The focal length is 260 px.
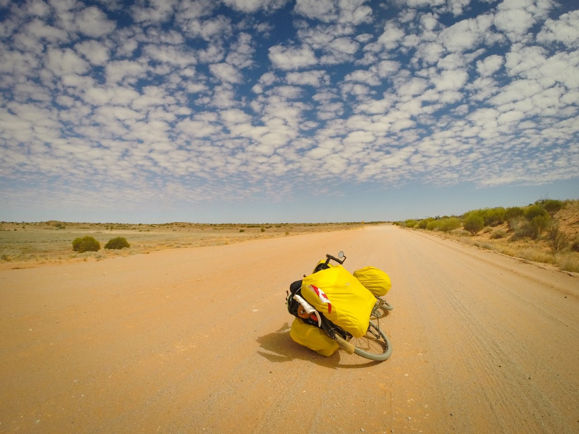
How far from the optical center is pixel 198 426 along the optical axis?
7.68 ft

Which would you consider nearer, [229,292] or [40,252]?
[229,292]

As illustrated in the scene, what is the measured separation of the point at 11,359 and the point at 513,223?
27.9 m

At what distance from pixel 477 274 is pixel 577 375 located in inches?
228

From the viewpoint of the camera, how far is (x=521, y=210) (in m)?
24.7

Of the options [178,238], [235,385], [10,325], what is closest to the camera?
[235,385]

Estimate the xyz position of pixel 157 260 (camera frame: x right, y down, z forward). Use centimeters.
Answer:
(-576, 190, 1142)

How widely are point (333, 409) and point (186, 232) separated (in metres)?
57.6

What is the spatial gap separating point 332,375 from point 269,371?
76cm

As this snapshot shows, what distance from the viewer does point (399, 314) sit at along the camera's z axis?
16.7 feet

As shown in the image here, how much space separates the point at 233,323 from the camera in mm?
4668

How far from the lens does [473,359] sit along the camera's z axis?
11.3ft

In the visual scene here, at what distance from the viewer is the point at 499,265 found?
9.82 metres

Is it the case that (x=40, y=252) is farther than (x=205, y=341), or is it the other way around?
(x=40, y=252)

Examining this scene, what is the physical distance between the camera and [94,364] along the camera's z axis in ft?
11.0

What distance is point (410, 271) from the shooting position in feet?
28.6

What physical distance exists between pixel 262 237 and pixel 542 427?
1177 inches

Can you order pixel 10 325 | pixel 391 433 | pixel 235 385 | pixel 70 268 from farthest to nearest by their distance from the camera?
1. pixel 70 268
2. pixel 10 325
3. pixel 235 385
4. pixel 391 433

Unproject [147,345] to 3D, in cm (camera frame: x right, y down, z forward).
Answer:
(-208, 188, 385)

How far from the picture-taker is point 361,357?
3.60 m

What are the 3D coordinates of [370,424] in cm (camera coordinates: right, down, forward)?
(73, 189, 238)

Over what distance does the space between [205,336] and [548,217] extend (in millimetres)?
24657

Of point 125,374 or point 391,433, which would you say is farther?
point 125,374
